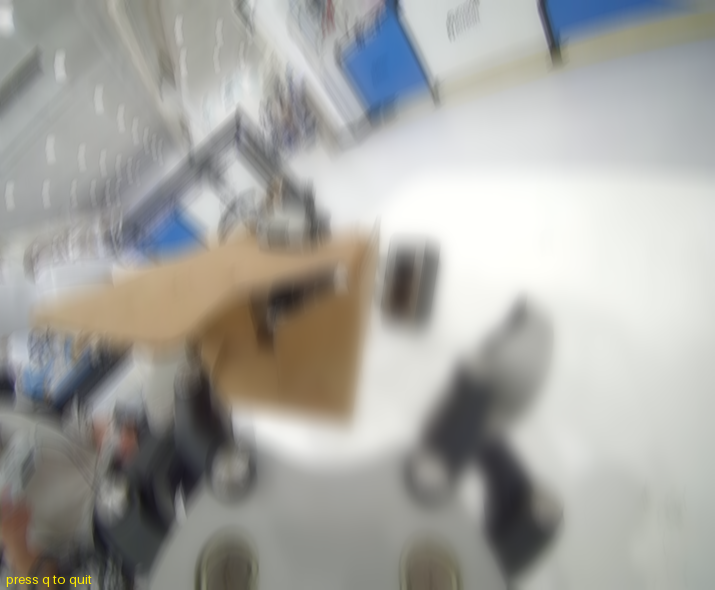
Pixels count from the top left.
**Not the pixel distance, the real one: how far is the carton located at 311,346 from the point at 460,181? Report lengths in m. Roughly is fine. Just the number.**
0.5

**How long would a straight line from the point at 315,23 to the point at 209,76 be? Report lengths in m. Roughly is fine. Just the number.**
2.3

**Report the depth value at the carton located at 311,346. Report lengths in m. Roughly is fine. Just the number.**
0.1

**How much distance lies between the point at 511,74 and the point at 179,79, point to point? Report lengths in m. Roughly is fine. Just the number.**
5.0

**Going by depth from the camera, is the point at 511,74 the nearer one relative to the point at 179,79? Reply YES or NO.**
YES.

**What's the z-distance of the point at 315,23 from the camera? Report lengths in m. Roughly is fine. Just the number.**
3.2

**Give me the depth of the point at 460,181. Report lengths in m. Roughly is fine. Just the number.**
0.5

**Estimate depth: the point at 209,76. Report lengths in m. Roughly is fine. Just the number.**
4.5

